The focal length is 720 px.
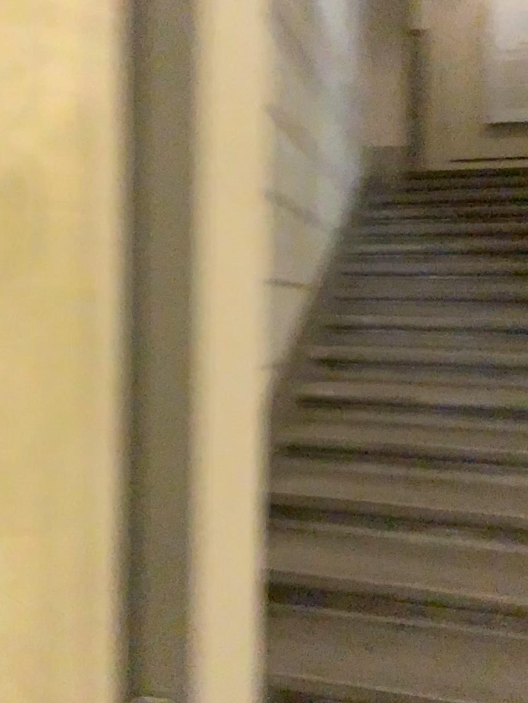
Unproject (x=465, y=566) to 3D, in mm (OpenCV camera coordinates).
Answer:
(601, 640, 2152)

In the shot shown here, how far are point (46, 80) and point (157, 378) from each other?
33 centimetres

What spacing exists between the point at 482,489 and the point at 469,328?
116cm

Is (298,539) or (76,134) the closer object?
(76,134)

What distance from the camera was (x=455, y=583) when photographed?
82.3 inches

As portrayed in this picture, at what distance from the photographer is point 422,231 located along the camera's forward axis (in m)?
4.68

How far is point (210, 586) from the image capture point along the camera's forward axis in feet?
4.49

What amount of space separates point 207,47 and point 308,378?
2114 millimetres

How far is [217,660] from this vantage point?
140 centimetres

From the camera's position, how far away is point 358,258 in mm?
4349

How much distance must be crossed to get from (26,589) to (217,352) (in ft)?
1.77

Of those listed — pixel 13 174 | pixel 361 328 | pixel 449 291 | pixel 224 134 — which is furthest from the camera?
pixel 449 291

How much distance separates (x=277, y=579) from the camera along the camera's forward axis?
7.17 ft

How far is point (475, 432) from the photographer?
2.68m

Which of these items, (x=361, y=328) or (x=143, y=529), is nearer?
(x=143, y=529)

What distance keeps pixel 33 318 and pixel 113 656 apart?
532mm

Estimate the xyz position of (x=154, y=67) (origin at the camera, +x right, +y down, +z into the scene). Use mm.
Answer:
(-114, -294, 735)

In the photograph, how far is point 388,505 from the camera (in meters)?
2.39

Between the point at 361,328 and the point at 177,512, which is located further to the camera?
the point at 361,328

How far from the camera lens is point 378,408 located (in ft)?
9.47

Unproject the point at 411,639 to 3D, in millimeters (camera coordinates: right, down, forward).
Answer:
(399, 777, 1953)

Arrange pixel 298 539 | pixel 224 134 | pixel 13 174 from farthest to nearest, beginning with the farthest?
pixel 298 539, pixel 224 134, pixel 13 174

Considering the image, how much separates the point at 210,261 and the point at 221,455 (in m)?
0.38
